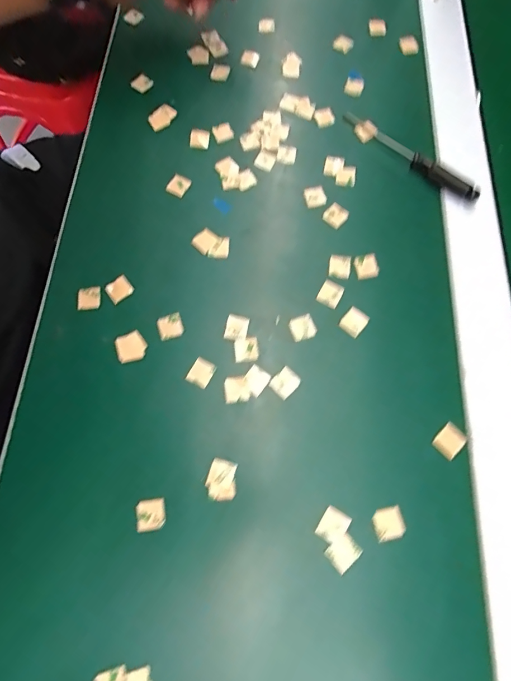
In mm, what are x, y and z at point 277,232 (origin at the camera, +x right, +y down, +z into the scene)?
(17, -85, 335)

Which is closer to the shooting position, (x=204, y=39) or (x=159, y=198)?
(x=159, y=198)

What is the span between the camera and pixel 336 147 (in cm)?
36.7

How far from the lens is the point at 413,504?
299mm

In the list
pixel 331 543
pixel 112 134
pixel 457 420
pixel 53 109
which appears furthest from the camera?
pixel 53 109

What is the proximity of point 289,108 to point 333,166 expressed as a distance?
0.249 ft

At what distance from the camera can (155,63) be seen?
15.54 inches

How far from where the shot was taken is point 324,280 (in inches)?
12.49

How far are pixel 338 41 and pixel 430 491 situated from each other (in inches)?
15.90

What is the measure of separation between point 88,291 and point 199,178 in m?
0.13

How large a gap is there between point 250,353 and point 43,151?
40.8 centimetres

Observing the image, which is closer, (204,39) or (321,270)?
(321,270)

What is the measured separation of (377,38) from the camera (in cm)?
41.3

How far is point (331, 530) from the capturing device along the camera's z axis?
0.25 metres

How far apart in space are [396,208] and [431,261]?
0.177 ft

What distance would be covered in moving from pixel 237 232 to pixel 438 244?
0.505ft

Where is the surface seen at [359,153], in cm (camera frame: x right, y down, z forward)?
(8.9, -16.0, 36.3)

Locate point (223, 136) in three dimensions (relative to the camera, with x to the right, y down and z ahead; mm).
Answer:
(-28, -175, 364)

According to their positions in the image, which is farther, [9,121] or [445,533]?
[9,121]

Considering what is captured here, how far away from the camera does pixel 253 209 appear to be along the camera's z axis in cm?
34.1

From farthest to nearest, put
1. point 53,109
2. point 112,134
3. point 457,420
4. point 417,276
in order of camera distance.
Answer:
point 53,109
point 112,134
point 417,276
point 457,420

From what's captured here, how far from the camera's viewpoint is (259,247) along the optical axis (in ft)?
1.07

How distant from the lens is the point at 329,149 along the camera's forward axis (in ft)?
1.20
